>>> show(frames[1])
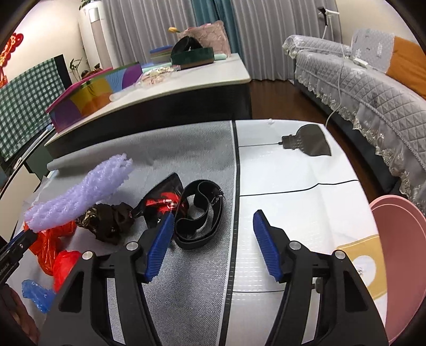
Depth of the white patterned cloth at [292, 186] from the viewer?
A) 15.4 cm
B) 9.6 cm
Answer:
A) 15.4 cm
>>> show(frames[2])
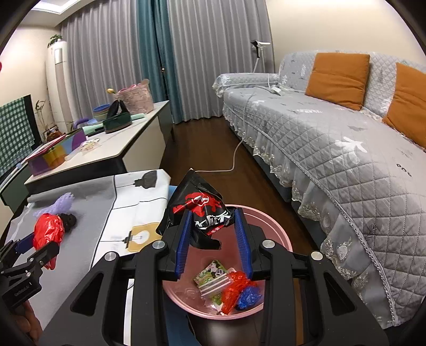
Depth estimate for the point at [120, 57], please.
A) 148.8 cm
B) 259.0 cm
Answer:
A) 148.8 cm
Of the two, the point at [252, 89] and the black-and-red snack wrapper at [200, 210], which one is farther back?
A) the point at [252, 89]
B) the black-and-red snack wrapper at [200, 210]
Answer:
A) the point at [252, 89]
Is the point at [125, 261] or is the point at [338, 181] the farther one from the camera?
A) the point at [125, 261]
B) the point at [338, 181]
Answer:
B) the point at [338, 181]
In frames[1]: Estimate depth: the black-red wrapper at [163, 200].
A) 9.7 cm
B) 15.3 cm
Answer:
B) 15.3 cm
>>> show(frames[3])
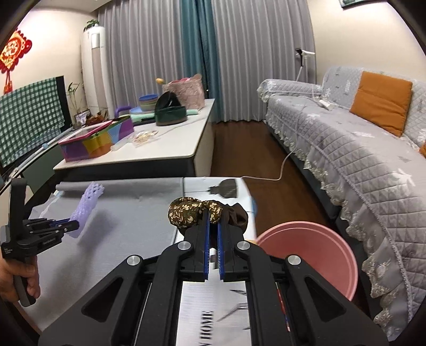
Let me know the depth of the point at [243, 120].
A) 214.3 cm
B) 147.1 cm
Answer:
A) 214.3 cm
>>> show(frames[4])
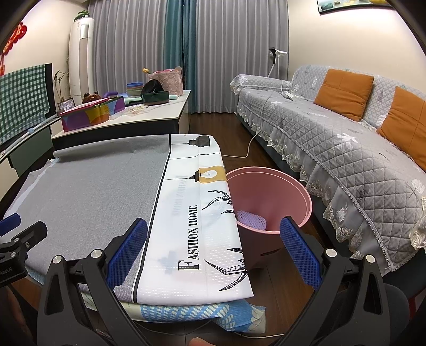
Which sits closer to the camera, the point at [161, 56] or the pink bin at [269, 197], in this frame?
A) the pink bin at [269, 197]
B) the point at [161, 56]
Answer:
A) the pink bin at [269, 197]
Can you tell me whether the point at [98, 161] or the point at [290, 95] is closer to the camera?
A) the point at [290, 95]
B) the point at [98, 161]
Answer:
B) the point at [98, 161]
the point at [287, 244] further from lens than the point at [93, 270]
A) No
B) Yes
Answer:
B) Yes
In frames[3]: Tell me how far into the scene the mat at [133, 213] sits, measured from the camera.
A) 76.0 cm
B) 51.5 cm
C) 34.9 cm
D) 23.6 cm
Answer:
C) 34.9 cm
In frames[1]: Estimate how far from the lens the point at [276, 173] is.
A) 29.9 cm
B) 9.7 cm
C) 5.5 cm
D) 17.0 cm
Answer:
D) 17.0 cm
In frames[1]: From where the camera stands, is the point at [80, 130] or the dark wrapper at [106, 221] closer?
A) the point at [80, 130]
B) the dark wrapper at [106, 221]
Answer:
B) the dark wrapper at [106, 221]
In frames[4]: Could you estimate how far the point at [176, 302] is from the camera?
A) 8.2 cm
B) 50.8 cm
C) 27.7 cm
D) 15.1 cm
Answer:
D) 15.1 cm
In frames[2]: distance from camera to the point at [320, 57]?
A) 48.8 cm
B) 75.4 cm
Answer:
B) 75.4 cm
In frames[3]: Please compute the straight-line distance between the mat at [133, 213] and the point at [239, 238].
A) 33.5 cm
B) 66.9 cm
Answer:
A) 33.5 cm
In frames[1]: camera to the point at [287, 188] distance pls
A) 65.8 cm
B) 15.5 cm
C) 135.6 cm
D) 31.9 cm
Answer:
B) 15.5 cm
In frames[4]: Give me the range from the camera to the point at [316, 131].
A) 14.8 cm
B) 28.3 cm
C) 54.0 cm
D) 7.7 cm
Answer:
C) 54.0 cm
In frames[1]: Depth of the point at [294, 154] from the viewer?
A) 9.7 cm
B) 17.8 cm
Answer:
B) 17.8 cm
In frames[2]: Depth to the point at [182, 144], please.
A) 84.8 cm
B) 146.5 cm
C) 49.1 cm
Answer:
B) 146.5 cm
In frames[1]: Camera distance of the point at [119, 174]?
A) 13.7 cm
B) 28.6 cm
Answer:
A) 13.7 cm
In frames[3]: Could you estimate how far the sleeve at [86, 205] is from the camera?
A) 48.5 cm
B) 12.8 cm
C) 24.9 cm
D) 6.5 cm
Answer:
C) 24.9 cm
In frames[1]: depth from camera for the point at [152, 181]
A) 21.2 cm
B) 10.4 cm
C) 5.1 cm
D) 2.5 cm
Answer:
A) 21.2 cm
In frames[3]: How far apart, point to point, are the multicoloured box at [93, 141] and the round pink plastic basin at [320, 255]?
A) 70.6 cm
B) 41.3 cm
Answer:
A) 70.6 cm
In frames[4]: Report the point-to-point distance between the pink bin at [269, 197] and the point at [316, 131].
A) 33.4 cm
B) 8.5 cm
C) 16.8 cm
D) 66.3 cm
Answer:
A) 33.4 cm
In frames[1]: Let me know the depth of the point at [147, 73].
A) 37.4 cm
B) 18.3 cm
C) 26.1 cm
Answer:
C) 26.1 cm
